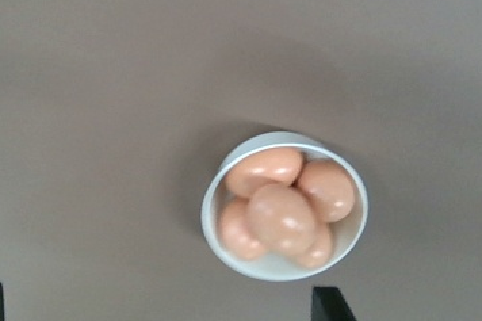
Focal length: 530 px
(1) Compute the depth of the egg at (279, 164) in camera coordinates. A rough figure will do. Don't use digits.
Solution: thirty-eight centimetres
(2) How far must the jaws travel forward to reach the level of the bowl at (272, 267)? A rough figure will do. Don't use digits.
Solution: twenty-three centimetres
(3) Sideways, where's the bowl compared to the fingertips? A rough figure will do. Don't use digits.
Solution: right: seven centimetres
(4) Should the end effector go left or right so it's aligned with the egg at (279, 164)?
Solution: right
